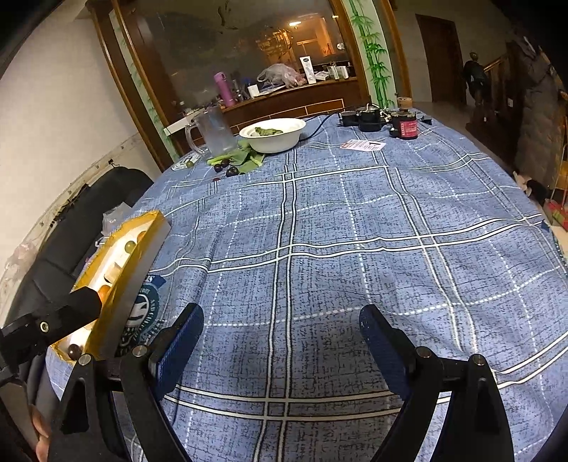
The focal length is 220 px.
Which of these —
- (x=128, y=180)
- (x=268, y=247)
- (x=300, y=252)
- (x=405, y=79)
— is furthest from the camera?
(x=128, y=180)

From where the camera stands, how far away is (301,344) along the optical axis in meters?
0.160

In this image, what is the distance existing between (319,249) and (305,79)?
110.7 centimetres

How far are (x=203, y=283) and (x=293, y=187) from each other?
19.3 cm

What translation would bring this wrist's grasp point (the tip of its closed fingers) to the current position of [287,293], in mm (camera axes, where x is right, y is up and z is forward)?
(5, -9, 71)

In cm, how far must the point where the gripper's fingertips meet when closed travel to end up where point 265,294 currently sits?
8.2

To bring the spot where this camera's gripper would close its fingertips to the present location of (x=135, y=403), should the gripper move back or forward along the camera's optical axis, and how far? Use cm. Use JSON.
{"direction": "back", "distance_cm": 8.9}

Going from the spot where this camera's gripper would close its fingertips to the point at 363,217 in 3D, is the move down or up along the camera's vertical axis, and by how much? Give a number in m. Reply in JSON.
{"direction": "up", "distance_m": 0.069}

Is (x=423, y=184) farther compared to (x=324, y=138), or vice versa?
(x=324, y=138)

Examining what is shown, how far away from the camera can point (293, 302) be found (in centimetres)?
19.0

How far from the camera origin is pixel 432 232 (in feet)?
0.636

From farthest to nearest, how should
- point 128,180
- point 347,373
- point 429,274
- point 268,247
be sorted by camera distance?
point 128,180 → point 268,247 → point 429,274 → point 347,373

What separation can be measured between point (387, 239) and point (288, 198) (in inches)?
6.37

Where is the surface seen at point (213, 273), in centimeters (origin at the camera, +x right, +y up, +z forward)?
(-8.0, -3.4, 25.2)

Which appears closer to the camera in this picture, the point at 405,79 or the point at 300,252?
the point at 300,252

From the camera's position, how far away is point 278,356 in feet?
0.521

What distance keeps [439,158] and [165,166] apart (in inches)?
69.34

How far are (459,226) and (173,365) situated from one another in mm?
275

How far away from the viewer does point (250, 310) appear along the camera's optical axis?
0.662 ft

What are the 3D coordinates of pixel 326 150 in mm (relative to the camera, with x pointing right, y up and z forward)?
(94, 192, 406)

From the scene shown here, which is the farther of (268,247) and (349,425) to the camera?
(268,247)

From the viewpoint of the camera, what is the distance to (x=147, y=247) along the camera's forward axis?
302mm

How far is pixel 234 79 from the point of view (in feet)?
3.414

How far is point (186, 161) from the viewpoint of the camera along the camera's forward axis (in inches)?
25.96

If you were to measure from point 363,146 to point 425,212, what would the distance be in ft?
0.763

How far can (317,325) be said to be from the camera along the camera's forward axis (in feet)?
0.545

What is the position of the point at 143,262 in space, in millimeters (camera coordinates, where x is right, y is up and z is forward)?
(-211, -27, 287)
